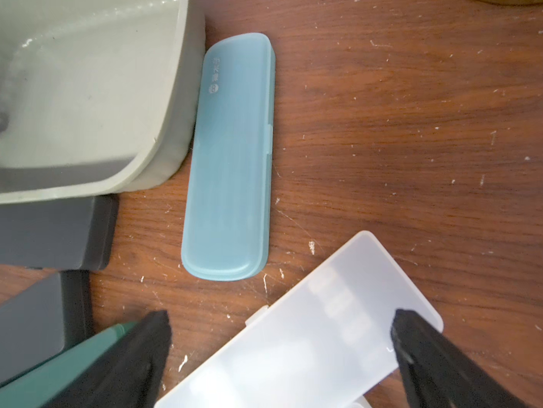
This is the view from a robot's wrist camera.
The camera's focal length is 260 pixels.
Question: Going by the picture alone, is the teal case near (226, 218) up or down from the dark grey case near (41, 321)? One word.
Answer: up

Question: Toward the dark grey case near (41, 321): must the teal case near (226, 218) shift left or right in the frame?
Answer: left

